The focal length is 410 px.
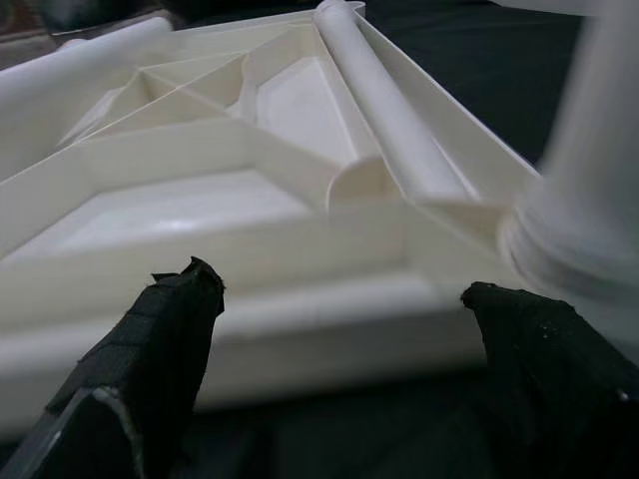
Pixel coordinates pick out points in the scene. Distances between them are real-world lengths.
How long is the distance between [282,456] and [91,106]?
33.7cm

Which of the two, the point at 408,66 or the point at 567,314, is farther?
the point at 408,66

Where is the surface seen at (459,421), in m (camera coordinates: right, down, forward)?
(0.042, 0.056, 0.126)

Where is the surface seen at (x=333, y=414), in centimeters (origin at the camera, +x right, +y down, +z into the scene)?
(0.3, 5.7, 13.2)

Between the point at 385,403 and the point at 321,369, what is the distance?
2.3 centimetres

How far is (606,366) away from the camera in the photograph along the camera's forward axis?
6.2cm

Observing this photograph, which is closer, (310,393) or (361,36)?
(310,393)

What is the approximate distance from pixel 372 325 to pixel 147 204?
0.169 m

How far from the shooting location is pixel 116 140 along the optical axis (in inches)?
9.56

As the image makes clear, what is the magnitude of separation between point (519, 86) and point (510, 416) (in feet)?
1.070

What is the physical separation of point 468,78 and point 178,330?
0.362 metres

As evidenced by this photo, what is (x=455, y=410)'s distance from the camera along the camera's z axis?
12.8cm

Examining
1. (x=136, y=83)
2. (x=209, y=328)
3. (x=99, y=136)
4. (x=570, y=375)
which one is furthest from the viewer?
(x=136, y=83)

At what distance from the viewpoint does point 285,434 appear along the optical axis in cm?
12.9

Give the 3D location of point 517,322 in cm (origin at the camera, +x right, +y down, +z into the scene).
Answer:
(3.8, 1.6, 7.9)

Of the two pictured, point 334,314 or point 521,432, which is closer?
point 521,432

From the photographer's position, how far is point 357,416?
131mm

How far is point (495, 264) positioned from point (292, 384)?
7.6 centimetres

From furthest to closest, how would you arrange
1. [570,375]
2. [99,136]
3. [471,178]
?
1. [99,136]
2. [471,178]
3. [570,375]

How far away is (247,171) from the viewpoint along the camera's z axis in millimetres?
254

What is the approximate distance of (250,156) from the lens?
0.827 ft

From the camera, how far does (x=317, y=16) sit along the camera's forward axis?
0.363 metres

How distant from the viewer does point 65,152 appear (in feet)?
0.772
